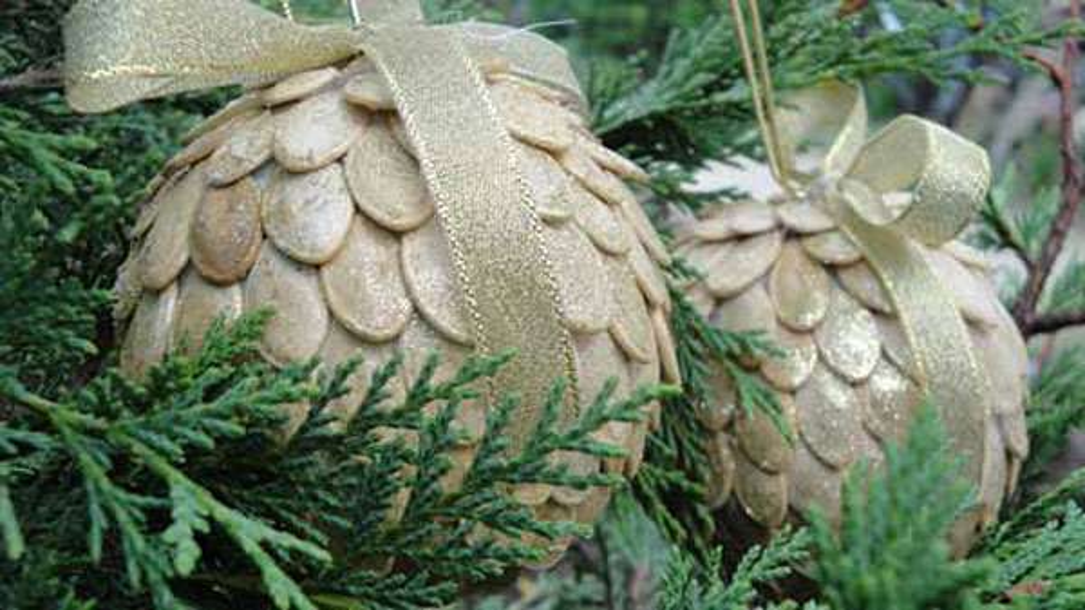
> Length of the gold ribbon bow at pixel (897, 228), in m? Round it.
0.08 m
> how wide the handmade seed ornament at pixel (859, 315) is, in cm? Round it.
8 cm
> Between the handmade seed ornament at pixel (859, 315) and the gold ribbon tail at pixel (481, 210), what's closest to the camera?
the gold ribbon tail
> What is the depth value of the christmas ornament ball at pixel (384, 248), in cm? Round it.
34 cm
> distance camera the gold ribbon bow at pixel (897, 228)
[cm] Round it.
40 cm
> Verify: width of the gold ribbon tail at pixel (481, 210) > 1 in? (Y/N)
N
